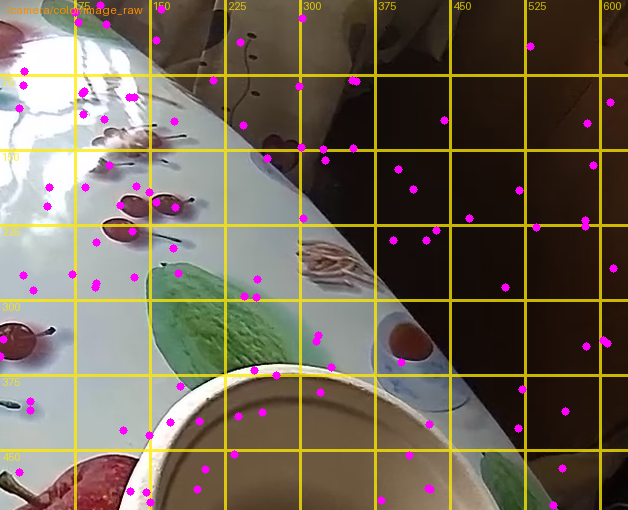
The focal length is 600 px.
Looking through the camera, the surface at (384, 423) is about 19.2 centimeters away.
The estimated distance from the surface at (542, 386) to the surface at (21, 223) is 86.6 centimeters.
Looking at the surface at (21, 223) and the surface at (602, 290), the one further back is the surface at (602, 290).
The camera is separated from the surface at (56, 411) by 18.8 centimeters.
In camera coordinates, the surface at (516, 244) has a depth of 93.8 centimeters.
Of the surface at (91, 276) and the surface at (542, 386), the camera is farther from the surface at (542, 386).
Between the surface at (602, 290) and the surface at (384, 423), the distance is 79.1 centimeters.
